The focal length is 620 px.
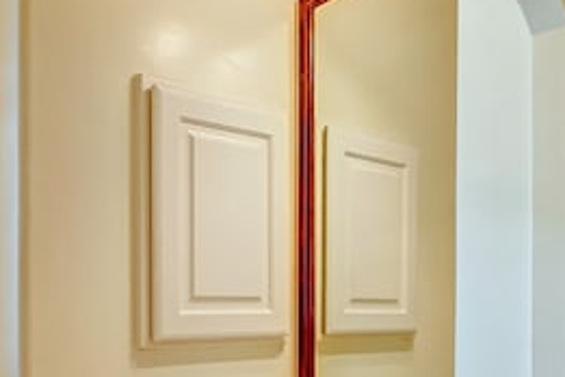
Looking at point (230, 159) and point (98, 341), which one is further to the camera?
point (230, 159)

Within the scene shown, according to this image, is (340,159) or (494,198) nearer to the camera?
(494,198)

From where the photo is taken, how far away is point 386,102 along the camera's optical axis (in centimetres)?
133

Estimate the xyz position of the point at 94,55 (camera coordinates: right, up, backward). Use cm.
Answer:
(-33, 22, -109)

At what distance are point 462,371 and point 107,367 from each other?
25.3 inches

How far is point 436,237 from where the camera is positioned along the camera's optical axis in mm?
1211

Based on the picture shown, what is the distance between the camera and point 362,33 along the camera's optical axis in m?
1.36

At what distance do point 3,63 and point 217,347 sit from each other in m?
0.64

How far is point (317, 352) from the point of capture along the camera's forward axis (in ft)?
4.24

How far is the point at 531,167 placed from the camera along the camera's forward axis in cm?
108

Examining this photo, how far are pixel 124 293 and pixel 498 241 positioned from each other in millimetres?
658

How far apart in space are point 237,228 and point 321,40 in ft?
1.48

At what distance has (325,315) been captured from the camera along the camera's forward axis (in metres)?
1.30

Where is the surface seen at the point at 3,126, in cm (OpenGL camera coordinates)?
(-48, 10, -105)

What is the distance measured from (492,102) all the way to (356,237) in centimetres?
36

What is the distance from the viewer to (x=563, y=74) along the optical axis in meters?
1.05

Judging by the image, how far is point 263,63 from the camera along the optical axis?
1.35 meters

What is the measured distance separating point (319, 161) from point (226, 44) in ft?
1.00

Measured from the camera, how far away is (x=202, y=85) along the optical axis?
4.02 ft

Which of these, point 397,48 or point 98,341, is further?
point 397,48

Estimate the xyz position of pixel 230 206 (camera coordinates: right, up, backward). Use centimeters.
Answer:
(-11, -4, -121)
